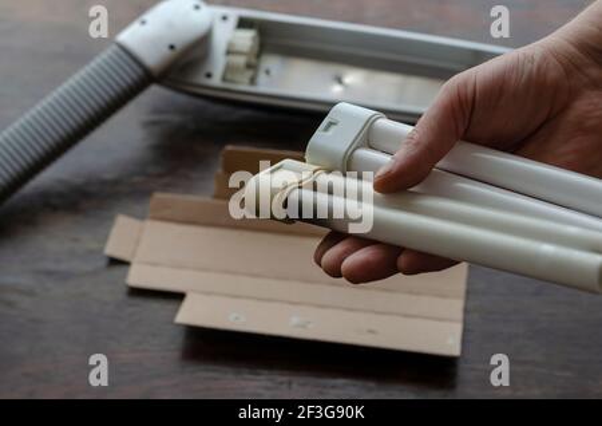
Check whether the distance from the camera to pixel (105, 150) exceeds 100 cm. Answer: No.
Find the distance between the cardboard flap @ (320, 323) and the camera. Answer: 75.8 cm.
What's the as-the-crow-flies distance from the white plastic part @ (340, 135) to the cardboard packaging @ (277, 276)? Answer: 15.3 cm.
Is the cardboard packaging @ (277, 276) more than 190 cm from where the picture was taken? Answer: No.
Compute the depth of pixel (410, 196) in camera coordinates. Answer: 64.0 cm.
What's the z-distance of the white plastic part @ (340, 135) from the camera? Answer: 66.0 cm.
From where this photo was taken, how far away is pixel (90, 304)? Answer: 77.4 cm.
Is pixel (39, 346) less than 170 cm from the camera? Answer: Yes.
